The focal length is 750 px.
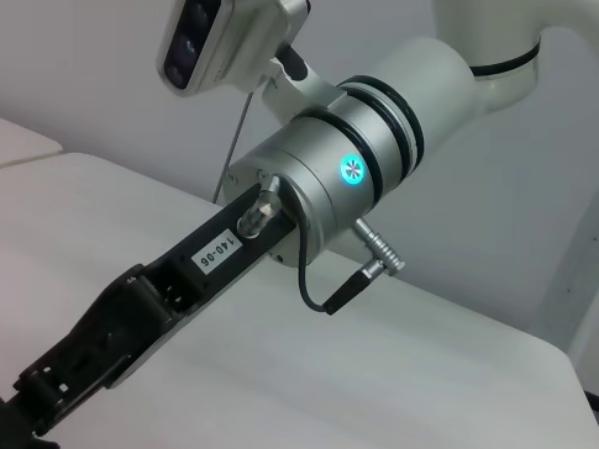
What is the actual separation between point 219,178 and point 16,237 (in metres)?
0.308

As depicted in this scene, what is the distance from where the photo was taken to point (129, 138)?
857mm

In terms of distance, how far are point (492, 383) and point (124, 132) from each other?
486 millimetres

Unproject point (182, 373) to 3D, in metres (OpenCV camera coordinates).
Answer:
(-0.073, 0.093, 0.473)

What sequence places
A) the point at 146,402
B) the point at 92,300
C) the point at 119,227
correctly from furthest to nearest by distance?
the point at 119,227 > the point at 92,300 > the point at 146,402

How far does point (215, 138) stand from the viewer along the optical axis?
2.762 ft

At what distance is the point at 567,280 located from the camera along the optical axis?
2313 mm

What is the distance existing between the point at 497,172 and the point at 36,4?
0.529 m

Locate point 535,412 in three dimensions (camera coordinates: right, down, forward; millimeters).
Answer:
(190, 152, 604)

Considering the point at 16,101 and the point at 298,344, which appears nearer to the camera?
the point at 298,344

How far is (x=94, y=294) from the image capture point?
53.3 centimetres

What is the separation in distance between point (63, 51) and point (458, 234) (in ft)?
1.570

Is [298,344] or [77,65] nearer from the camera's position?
[298,344]

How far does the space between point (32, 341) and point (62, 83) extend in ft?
1.552

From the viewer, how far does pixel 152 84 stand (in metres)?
0.837

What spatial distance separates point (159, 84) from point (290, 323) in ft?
1.188

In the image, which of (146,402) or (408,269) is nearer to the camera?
(146,402)

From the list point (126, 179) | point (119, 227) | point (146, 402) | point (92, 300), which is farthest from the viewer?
point (126, 179)

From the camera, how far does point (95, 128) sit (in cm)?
86.0

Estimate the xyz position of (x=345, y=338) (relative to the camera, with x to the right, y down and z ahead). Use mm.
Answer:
(37, 93, 612)

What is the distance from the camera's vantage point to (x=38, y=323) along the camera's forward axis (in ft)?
1.546

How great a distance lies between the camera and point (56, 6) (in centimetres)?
83.1

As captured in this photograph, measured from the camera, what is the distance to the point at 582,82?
759 mm
